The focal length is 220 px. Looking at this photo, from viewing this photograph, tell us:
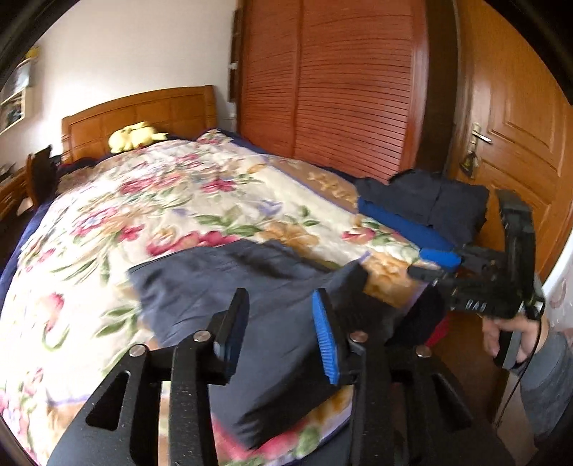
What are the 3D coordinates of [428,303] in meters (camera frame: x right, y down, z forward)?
(0.291, 0.122, 0.353)

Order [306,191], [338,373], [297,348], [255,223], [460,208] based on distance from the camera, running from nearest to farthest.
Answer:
[338,373] → [297,348] → [460,208] → [255,223] → [306,191]

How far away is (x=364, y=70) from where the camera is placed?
65.4 cm

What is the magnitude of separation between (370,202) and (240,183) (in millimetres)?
505

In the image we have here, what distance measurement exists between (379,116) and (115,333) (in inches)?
41.07

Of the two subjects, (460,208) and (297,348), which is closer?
(297,348)

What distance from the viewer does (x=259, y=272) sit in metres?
0.324

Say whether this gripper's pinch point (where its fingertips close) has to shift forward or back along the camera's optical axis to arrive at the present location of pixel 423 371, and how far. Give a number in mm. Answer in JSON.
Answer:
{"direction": "back", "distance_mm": 75}

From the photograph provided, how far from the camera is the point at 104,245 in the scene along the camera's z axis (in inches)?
19.51

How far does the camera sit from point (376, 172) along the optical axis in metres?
0.826

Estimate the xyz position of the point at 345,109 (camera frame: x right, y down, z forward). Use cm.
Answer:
(28.4, -58.4, 82.1)

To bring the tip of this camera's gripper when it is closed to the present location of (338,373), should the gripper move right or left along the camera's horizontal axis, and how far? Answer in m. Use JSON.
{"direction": "right", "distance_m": 0.021}

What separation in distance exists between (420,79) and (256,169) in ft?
2.455

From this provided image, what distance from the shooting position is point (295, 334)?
8.11 inches

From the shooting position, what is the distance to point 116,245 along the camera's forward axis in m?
0.501

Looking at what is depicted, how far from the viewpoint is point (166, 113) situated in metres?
1.471

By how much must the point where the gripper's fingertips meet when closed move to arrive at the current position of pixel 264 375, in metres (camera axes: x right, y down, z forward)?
(-0.016, 0.095, 0.053)

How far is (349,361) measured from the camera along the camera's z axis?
7.0 cm

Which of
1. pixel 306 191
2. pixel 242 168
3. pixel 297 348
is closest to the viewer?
pixel 297 348

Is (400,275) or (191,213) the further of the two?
(191,213)

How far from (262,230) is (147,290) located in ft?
1.154

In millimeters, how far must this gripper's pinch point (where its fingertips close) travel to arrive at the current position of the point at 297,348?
96

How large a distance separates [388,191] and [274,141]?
1.032m

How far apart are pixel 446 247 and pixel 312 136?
0.869 metres

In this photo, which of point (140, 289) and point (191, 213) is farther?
point (191, 213)

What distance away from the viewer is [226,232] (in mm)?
577

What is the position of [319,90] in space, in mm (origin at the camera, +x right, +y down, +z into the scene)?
(188, -738, 890)
